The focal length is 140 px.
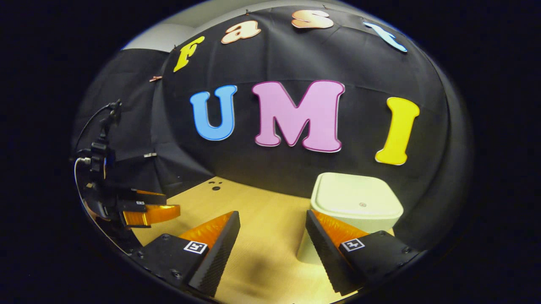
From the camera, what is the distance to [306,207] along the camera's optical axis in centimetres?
57.4

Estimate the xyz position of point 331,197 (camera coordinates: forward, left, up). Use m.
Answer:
(0.230, -0.116, -0.087)

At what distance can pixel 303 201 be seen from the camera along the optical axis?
0.631 metres

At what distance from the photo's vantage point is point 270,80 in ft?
1.486

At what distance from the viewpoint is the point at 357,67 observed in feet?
0.987

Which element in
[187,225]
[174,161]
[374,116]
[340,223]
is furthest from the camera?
[174,161]

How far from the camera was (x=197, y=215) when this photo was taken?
497 mm

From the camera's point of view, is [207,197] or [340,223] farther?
[207,197]

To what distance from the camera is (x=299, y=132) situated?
50.3 centimetres

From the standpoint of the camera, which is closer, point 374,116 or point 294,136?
point 374,116

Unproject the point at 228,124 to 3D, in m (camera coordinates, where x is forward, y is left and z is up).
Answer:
(0.593, 0.192, 0.170)

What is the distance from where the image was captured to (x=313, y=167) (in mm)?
548

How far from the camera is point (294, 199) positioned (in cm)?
64.9

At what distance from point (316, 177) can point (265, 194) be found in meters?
0.303

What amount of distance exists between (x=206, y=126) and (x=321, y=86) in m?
0.577

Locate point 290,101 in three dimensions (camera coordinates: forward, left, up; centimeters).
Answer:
(46.0, -7.4, 23.2)

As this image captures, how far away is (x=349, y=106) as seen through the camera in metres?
0.383

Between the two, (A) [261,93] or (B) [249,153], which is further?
(B) [249,153]

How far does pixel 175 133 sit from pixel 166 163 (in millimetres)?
258

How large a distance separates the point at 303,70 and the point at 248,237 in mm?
703

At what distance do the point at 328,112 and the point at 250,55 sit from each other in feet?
1.420

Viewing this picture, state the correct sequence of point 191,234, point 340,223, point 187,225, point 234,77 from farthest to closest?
point 234,77
point 187,225
point 340,223
point 191,234

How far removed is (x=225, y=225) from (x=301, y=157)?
477mm
